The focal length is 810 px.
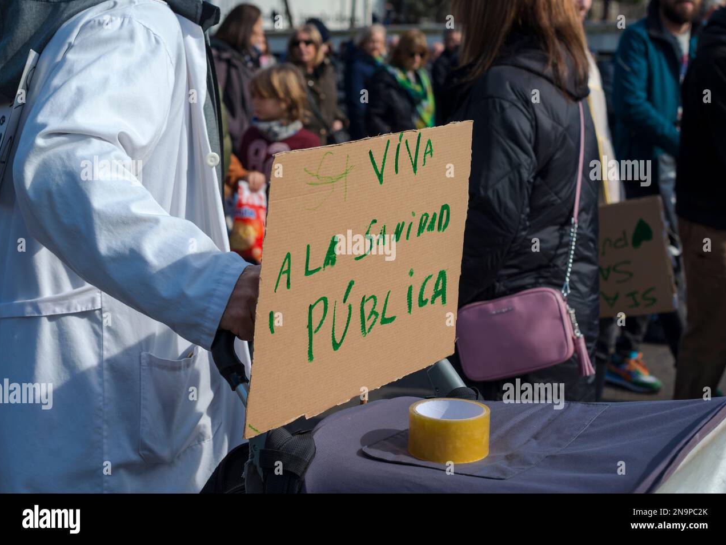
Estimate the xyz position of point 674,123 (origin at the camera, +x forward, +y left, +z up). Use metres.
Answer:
(4.96, -1.91, 0.91)

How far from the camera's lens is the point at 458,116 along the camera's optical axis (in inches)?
89.9

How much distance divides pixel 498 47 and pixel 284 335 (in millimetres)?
1462

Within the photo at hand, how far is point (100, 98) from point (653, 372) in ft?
14.3

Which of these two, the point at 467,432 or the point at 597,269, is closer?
the point at 467,432

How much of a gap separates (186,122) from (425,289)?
0.65 meters

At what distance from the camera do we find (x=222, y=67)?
18.2ft

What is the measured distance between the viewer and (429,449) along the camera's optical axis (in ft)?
3.79

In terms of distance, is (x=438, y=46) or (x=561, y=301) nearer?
(x=561, y=301)

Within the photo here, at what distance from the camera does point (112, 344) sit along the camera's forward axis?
151 centimetres

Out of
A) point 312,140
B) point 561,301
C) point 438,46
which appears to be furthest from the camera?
point 438,46

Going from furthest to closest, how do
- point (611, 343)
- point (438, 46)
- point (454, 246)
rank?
point (438, 46) > point (611, 343) > point (454, 246)

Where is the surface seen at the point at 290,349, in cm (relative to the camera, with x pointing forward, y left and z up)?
(109, 10, -10)

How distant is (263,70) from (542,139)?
10.1 ft

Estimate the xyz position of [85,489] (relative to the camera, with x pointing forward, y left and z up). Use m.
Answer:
(1.49, 0.51, -0.40)

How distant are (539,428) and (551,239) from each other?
1.09 metres

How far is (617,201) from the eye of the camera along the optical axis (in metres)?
3.51

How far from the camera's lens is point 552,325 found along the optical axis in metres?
2.20

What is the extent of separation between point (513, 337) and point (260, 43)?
6.07 meters

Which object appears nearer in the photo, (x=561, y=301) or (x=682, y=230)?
(x=561, y=301)

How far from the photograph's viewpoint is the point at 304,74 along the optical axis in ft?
22.6

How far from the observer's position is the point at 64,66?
1347mm

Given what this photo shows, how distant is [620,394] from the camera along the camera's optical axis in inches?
181
